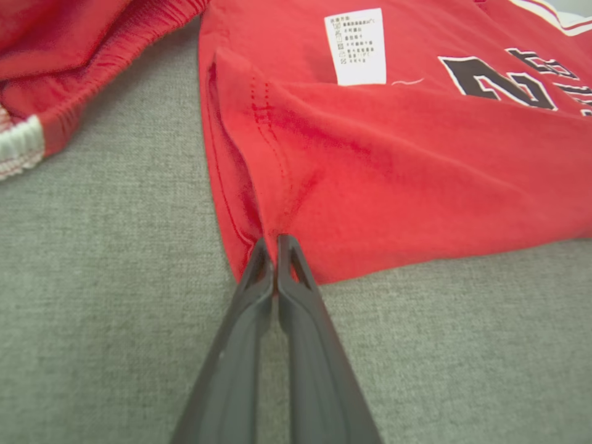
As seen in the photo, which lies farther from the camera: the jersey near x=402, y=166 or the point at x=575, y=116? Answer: point at x=575, y=116
